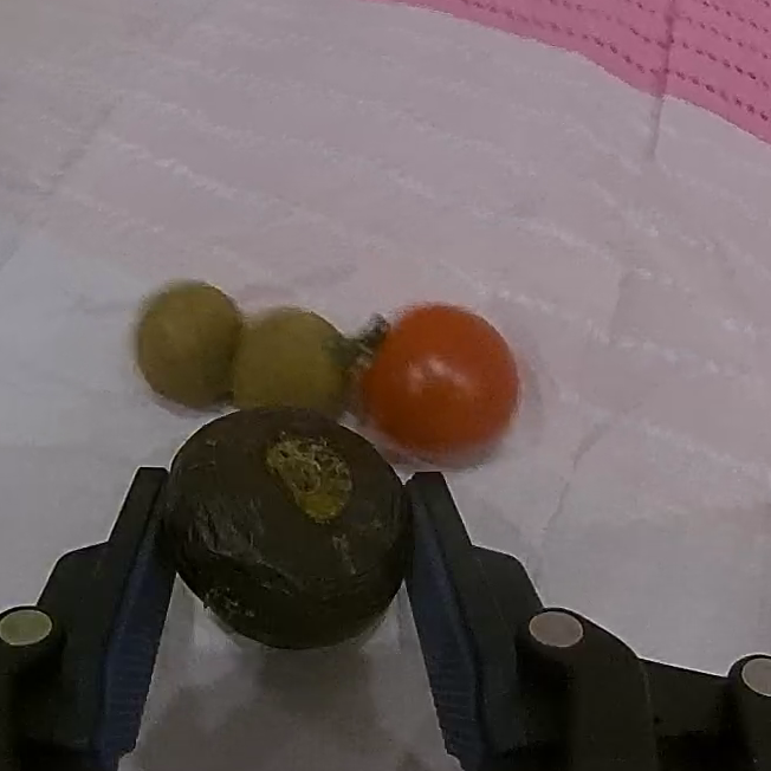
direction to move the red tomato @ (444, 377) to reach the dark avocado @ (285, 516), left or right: left
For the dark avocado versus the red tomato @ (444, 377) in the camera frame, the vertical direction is down.
